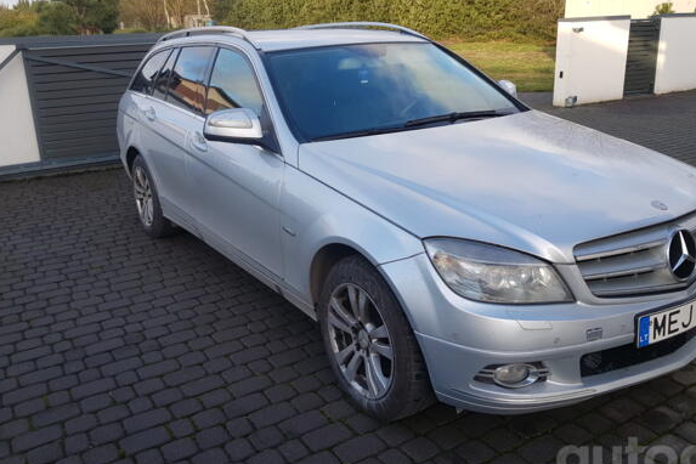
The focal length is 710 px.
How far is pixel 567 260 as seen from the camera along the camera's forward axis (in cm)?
280

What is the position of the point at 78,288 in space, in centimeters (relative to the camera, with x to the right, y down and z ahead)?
(-203, 43, 532)

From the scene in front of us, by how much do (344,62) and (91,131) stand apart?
619 cm

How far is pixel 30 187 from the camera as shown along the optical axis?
28.7 ft

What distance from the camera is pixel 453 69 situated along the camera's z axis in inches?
193

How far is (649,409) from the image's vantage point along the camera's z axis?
340 cm

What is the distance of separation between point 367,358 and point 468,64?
2.64 m

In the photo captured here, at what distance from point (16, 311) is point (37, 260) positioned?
1140 mm

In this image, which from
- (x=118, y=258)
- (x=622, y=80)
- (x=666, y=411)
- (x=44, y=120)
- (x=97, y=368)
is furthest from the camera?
(x=622, y=80)

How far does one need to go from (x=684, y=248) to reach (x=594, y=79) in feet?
42.3

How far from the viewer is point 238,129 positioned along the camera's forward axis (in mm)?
3950

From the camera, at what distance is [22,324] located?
470 centimetres

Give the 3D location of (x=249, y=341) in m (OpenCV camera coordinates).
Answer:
(-0.60, 0.67, 4.35)

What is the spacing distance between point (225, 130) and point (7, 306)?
7.49 ft

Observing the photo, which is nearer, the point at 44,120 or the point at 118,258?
the point at 118,258

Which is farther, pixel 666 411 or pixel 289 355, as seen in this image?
pixel 289 355

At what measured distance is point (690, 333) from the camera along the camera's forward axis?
3.22m

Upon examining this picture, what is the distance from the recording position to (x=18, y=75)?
9002mm

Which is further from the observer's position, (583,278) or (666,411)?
(666,411)

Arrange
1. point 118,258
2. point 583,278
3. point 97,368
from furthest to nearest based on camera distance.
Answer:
point 118,258
point 97,368
point 583,278

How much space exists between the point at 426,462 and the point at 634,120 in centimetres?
1092

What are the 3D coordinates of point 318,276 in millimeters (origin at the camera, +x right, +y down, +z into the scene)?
(-151, 229, 3660)

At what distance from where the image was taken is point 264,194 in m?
3.95
